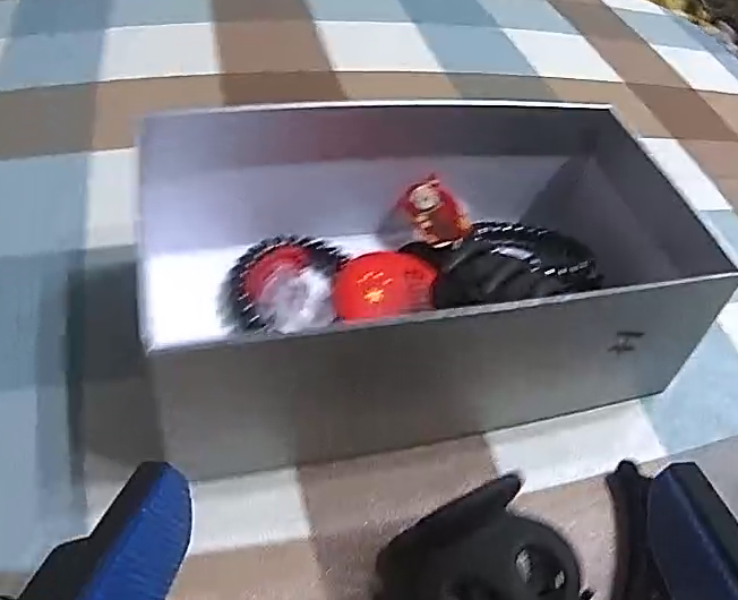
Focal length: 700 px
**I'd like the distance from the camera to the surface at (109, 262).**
~9.8 inches

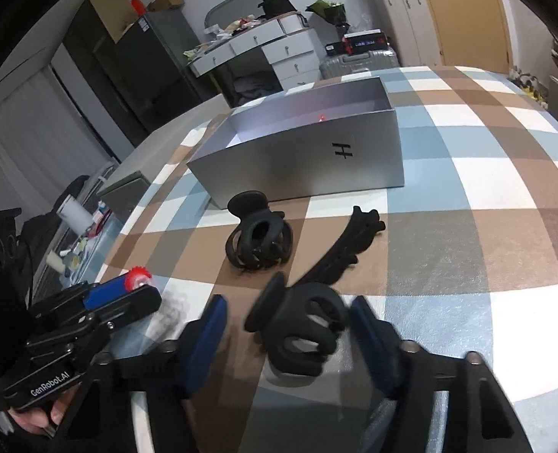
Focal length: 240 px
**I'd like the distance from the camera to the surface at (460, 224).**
~4.7 inches

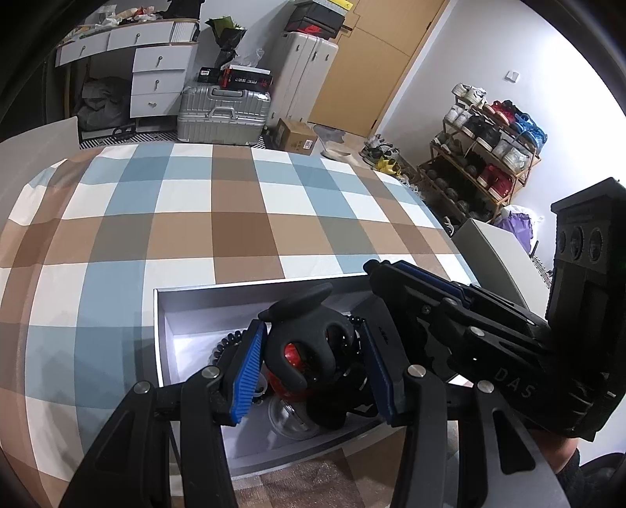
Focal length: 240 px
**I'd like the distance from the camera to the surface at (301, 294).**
~4.1 inches

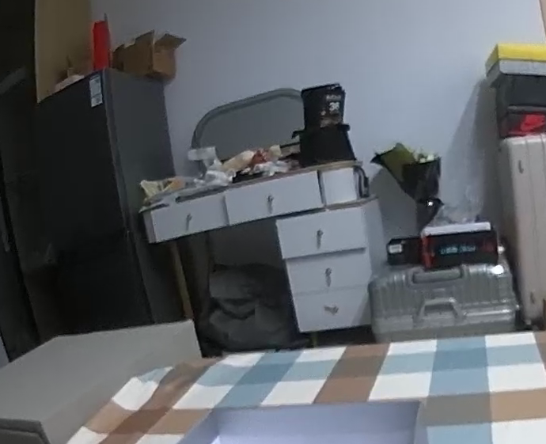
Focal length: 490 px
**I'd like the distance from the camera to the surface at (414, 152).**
~74.6 inches

